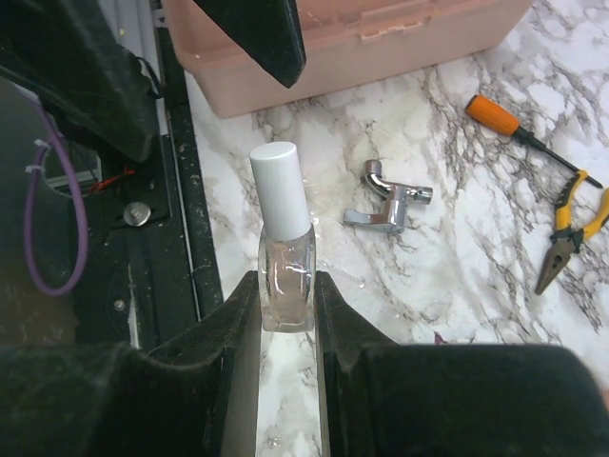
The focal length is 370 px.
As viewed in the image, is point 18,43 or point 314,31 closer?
point 18,43

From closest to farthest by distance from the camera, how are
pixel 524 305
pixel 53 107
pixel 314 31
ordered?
pixel 53 107 → pixel 314 31 → pixel 524 305

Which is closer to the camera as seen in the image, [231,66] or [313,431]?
[313,431]

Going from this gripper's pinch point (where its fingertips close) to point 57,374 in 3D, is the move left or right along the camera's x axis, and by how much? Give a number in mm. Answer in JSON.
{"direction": "left", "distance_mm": 16}

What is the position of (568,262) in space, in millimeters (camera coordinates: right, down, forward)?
(286, 35, 404)

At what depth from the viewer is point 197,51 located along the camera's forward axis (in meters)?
0.352

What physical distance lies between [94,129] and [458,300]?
0.384m

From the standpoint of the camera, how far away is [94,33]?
0.084m

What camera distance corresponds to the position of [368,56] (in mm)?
419

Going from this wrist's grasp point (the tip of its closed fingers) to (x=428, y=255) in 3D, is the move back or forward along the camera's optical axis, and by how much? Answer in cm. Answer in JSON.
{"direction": "forward", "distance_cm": 26.5}

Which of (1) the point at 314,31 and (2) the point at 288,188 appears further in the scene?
(1) the point at 314,31

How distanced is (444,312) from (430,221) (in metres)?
0.103

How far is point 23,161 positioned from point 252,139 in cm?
27.3

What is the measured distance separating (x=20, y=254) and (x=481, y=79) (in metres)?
0.597

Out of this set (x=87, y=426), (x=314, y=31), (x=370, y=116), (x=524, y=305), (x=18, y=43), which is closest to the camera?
(x=87, y=426)

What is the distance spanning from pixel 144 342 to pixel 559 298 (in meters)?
0.442

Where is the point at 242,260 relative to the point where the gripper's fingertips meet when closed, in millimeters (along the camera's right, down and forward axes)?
(-64, 13, 256)

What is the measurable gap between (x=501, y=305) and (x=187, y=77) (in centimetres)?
47.2

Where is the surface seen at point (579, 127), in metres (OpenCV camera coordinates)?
(0.347, -0.132, 0.471)

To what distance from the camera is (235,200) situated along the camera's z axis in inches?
16.94

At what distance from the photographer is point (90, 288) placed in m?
0.394

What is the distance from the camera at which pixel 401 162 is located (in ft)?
1.476

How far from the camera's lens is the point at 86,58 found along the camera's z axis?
0.281 feet

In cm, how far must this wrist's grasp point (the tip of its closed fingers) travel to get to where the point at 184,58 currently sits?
29.4

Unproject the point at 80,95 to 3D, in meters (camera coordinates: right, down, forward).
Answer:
(-0.058, -0.035, 0.095)

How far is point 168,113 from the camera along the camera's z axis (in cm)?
47.5

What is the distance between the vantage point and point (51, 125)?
1.122 ft
